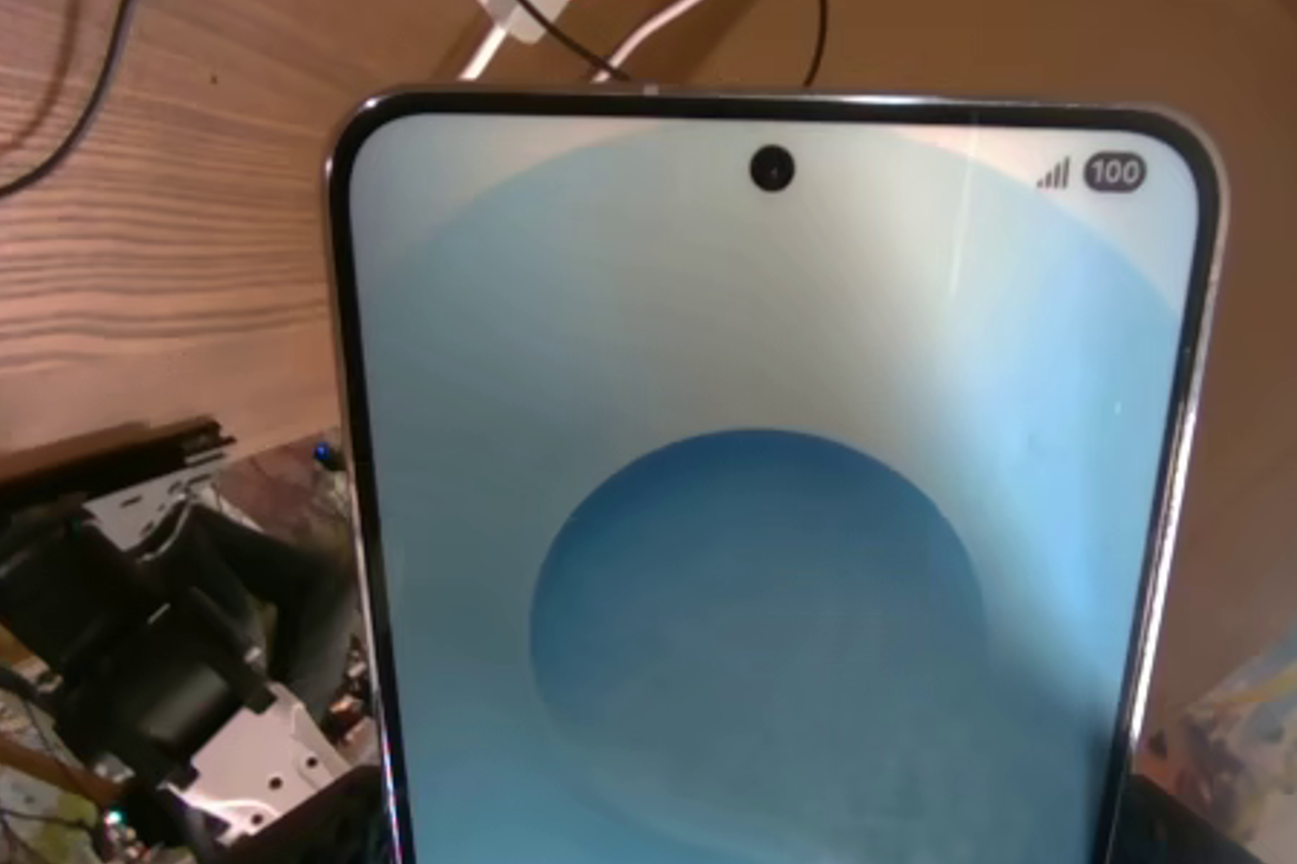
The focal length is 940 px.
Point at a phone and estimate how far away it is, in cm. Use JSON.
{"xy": [772, 339], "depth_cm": 7.4}
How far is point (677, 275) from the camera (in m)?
0.072
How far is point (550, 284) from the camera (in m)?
0.072
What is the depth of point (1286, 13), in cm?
76.5
